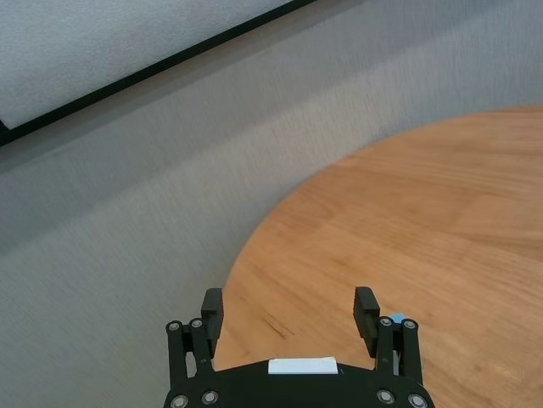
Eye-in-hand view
> Length of the straight line joining point column 451, row 53 and point column 201, row 155 (metres)? Roughly is fine.
about 0.46 m
> What's the distance to point column 305, row 244 from the camera position (metres)? Roughly is fine.
about 0.42 m
> What's the camera's distance to point column 84, row 86 (metres)? Roughly is fine.
about 0.38 m
